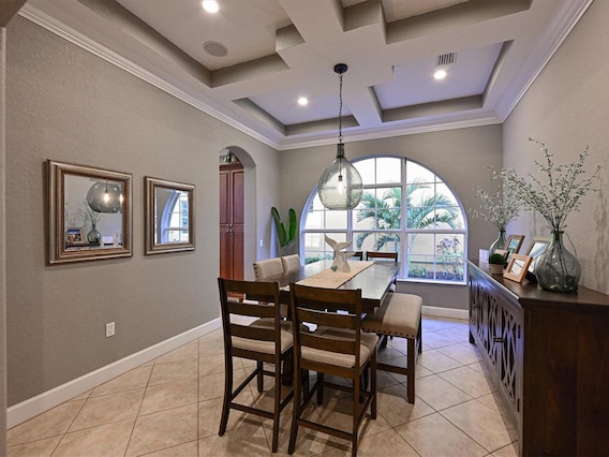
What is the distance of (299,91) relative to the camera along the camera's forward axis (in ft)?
11.9

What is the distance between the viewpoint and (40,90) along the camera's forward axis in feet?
7.09

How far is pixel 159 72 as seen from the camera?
292 centimetres

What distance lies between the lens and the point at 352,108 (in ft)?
12.3

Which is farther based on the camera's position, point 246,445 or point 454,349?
point 454,349

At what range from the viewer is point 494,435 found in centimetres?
179

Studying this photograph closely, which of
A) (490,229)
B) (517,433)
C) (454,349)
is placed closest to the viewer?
(517,433)

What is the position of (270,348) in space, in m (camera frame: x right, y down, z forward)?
(-0.21, 0.77, 1.84)

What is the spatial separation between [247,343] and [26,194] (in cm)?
187

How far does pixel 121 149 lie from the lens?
2691 mm

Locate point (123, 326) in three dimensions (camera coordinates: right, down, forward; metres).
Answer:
(-1.66, 0.91, 2.72)

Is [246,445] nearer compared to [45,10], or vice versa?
[246,445]

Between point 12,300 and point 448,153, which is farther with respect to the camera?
point 448,153

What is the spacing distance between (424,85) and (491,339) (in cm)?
292

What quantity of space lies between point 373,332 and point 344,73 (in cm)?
253

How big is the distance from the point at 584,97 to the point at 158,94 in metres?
3.64

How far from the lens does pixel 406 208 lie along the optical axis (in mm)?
4538

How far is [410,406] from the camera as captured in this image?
210 centimetres

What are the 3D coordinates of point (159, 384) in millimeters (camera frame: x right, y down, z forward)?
(-1244, 1345, 2513)

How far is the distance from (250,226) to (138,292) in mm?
2114

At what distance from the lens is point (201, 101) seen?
3.51 metres

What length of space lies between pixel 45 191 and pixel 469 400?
3.57 metres

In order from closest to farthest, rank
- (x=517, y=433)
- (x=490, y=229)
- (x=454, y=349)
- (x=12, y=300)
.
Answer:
(x=517, y=433), (x=12, y=300), (x=454, y=349), (x=490, y=229)
